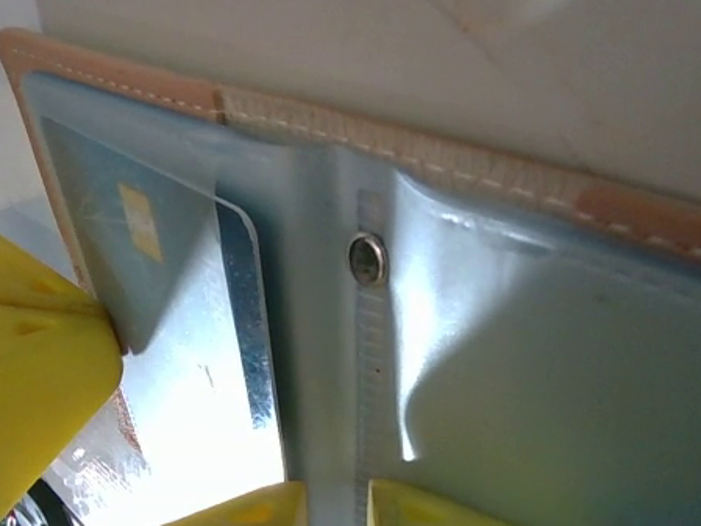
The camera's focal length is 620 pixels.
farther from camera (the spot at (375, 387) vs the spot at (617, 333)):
spot at (375, 387)
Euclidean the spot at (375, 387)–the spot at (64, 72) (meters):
0.069
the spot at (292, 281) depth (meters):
0.077
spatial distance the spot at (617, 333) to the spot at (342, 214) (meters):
0.031
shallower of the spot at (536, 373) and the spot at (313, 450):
spot at (536, 373)
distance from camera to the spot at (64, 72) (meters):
0.096
